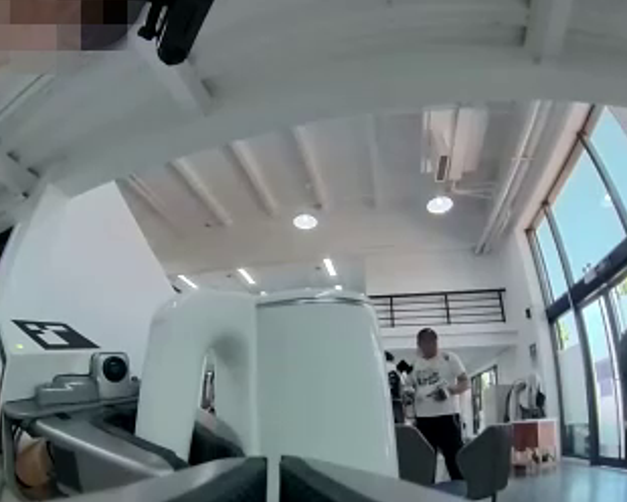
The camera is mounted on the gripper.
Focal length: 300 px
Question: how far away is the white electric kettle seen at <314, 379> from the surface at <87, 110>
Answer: Just about 2.6 meters.

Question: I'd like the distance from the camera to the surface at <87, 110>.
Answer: Its depth is about 1.8 meters.

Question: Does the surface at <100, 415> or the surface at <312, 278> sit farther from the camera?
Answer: The surface at <312, 278> is deeper.

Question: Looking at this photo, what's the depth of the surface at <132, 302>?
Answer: Estimated at 3.3 meters.

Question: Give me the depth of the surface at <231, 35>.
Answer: About 1.6 meters.

